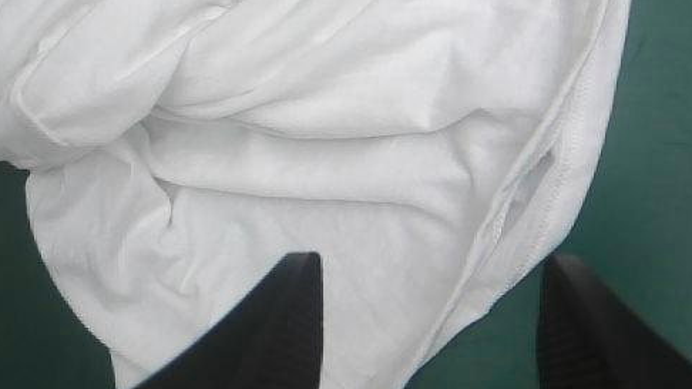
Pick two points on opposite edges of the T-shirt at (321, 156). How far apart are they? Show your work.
Physical size ≈ 27.5 cm
Opposite edges: (29, 215), (613, 98)
Size in pixels = √((613 - 29)² + (215 - 98)²) = 596 px
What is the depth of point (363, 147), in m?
0.305
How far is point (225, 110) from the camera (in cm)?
29.3
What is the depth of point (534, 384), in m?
0.300
